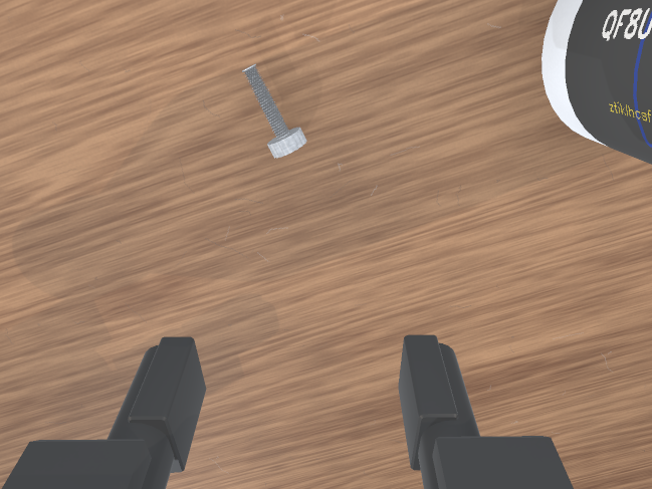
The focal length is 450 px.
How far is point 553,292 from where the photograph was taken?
0.181m

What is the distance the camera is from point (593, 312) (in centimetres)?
18.6

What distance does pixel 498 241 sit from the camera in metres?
0.170

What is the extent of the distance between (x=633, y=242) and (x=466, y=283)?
0.064m

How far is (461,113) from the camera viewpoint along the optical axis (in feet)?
0.492

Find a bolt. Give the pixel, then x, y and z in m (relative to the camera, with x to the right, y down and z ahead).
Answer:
(283, 135), at (-0.013, -0.035, 0.144)

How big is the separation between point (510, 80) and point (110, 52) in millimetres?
126

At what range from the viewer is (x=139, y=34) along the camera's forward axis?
138 millimetres

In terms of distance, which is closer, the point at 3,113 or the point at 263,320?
the point at 3,113

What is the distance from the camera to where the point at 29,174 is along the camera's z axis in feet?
0.508

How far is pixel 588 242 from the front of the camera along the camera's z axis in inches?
6.75

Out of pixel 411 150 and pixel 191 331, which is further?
pixel 191 331

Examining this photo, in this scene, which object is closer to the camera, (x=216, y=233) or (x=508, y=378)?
(x=216, y=233)

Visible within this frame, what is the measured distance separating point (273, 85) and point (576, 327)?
0.155m

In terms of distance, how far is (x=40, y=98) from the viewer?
0.145m

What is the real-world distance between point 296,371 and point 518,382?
0.099 metres

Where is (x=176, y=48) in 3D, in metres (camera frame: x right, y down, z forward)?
(-0.046, -0.060, 0.139)

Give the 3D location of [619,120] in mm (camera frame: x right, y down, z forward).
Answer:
(74, -31, 114)
